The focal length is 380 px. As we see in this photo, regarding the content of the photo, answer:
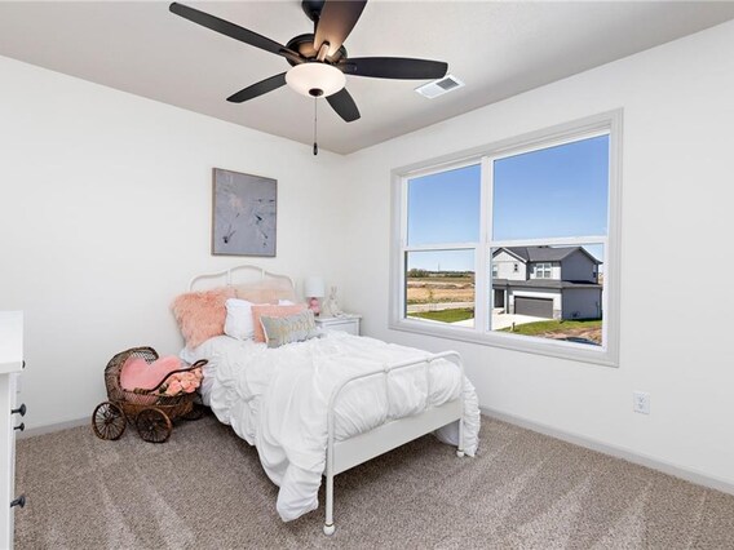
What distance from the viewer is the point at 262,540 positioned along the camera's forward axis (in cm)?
169

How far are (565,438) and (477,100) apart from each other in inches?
105

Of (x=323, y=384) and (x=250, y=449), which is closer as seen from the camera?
(x=323, y=384)

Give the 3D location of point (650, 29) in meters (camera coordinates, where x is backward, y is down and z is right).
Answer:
(-2.21, -1.41, 1.62)

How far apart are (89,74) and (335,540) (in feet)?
11.2

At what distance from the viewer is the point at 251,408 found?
7.41 feet

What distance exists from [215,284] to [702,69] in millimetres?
3847

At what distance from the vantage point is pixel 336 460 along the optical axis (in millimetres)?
1831

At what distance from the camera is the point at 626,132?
2.50 metres

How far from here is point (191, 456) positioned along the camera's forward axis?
2.42 metres

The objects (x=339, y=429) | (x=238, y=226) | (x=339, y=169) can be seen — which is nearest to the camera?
(x=339, y=429)

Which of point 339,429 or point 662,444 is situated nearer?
point 339,429

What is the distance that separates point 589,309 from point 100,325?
3.71 meters

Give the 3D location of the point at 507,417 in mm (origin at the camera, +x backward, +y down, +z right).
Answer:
(-3063, 1137, 1114)

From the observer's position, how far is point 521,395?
3002 mm

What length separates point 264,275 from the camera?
3.92m

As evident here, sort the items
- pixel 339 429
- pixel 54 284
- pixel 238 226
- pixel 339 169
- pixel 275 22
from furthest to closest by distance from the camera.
pixel 339 169 > pixel 238 226 > pixel 54 284 > pixel 275 22 > pixel 339 429

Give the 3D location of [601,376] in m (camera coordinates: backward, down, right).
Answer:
(-2.60, 0.68, 1.58)

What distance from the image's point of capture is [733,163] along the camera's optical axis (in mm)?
2136

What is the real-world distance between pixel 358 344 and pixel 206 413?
1426 millimetres

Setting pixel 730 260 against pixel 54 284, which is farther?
pixel 54 284

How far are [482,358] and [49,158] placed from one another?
12.0ft

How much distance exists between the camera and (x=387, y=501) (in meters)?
1.99
